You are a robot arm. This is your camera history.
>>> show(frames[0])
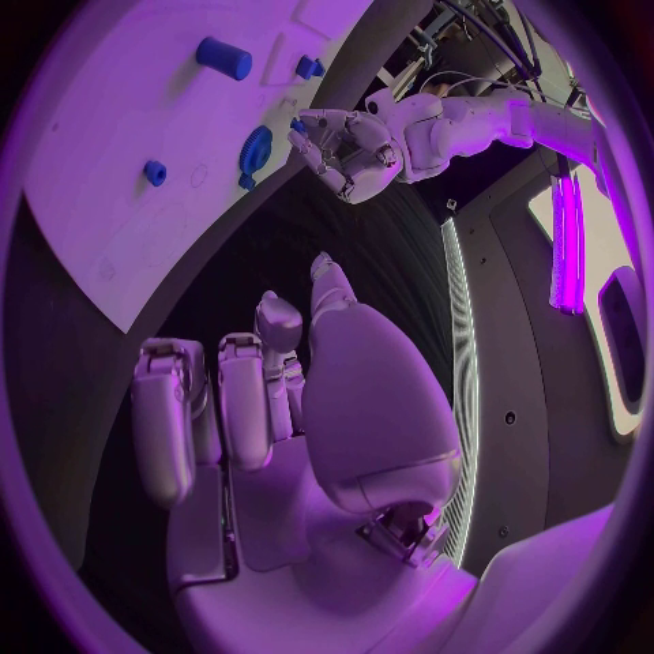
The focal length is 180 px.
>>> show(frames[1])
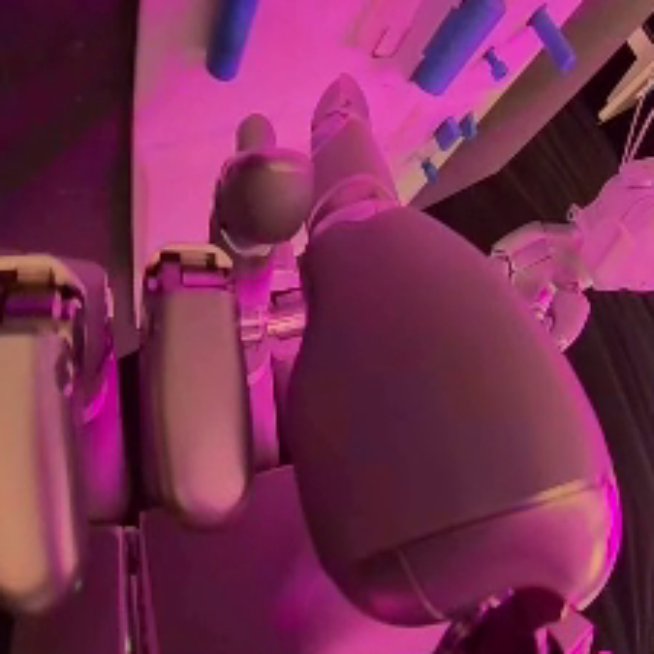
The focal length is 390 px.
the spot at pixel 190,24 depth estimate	11.7 centimeters
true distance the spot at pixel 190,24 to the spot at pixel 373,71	11.9 centimeters
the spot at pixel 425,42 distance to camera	18.1 centimeters
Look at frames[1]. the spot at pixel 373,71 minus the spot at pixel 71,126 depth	7.5 centimeters
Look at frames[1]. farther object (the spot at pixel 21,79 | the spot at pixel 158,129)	the spot at pixel 158,129
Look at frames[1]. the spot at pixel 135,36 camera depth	11.0 centimeters
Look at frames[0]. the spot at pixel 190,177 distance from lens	13.7 centimeters
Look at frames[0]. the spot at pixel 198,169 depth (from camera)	14.1 centimeters
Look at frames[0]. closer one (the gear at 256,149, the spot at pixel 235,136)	the spot at pixel 235,136
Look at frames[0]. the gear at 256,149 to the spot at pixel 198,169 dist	8.8 centimeters
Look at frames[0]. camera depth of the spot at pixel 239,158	19.3 centimeters
